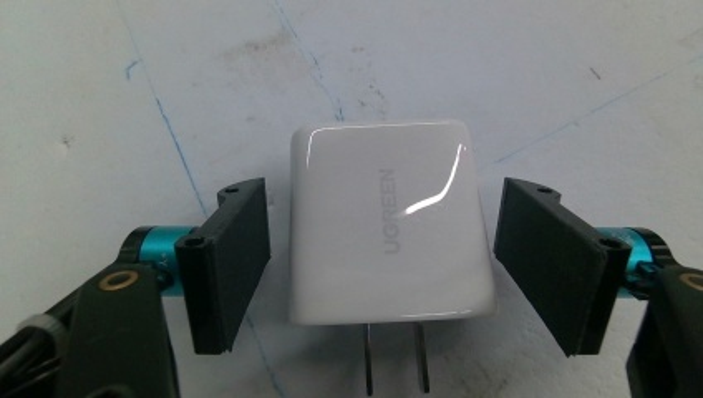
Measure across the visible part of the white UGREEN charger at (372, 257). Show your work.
Physical size ≈ 4.4 cm
Endpoints: (291, 260), (488, 254)
Size in the image = √((488 - 291)² + (260 - 254)²) = 197 px
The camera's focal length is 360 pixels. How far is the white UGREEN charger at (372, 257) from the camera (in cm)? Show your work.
Depth = focal length · physical size / size in the image = 360 · 4.4 / 197 = 8.0 cm
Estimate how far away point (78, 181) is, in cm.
11.5
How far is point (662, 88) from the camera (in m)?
0.128
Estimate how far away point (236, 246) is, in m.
0.075
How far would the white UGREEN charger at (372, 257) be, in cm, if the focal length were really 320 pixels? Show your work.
Depth = focal length · physical size / size in the image = 320 · 4.4 / 197 = 7.1 cm
